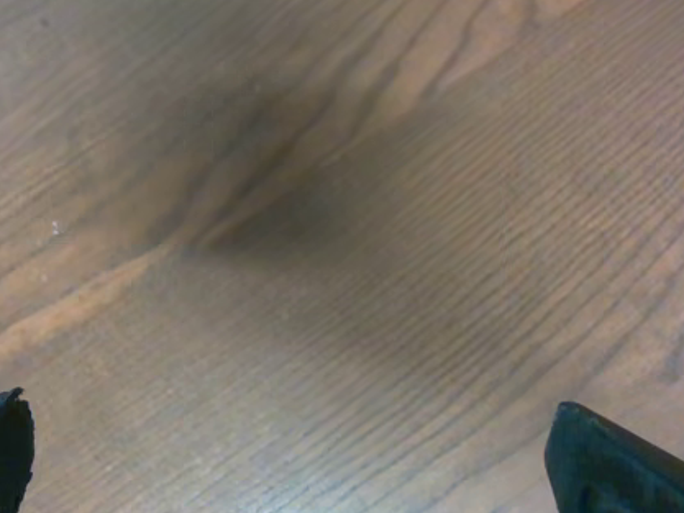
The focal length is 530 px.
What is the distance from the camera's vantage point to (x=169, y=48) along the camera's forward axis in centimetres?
30.3

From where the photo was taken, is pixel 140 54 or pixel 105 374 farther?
pixel 140 54

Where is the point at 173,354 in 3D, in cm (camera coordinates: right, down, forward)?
(-8.6, 5.0, 26.3)

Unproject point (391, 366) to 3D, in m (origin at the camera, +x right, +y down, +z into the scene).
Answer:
(0.023, 0.053, 0.264)

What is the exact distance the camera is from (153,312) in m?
0.27

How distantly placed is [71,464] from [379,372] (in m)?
0.16

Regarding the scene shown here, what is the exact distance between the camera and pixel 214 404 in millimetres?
258

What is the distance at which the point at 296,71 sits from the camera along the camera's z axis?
0.984ft

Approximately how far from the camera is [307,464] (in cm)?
25.3

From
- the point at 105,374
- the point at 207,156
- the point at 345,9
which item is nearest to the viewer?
the point at 105,374

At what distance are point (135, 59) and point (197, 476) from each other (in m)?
0.23

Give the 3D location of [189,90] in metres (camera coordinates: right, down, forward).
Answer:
(-0.088, -0.095, 0.297)

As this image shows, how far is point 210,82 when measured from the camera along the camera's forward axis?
0.978 ft

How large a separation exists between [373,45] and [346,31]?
0.02 m

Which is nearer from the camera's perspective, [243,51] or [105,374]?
[105,374]

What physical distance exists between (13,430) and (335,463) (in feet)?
0.62

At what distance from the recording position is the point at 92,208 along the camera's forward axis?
0.919 ft

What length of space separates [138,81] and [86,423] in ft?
0.63

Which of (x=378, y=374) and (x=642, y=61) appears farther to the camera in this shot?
(x=642, y=61)

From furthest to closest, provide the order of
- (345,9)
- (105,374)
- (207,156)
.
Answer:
(345,9), (207,156), (105,374)

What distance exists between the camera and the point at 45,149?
288 millimetres

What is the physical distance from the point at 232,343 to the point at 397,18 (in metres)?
0.20

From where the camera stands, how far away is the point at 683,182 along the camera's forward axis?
0.939 feet
